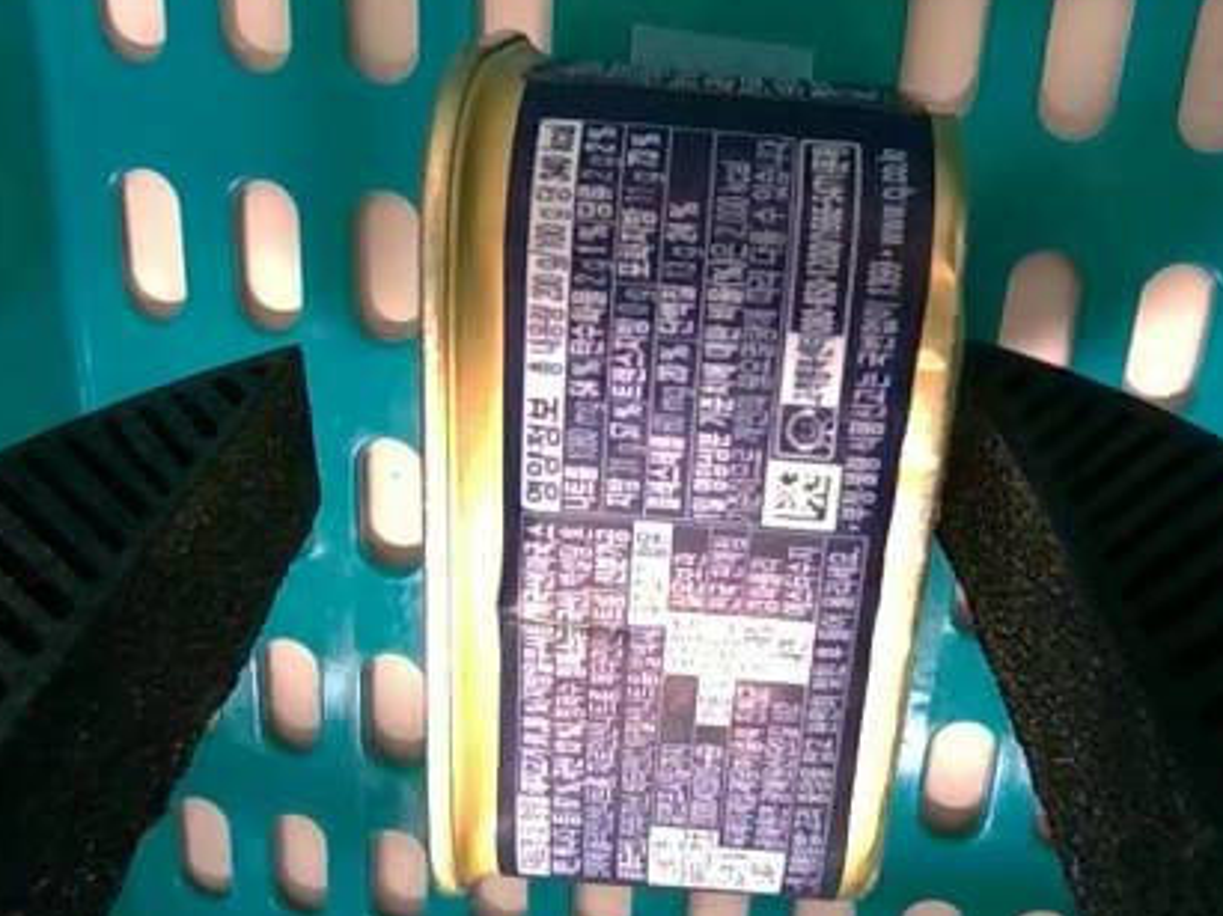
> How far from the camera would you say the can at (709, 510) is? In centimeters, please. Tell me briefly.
The depth of the can at (709, 510) is 11.8cm.
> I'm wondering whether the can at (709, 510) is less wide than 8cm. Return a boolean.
True
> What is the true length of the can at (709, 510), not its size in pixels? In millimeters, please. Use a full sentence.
The object referred to as the can at (709, 510) is roughly 91mm long.
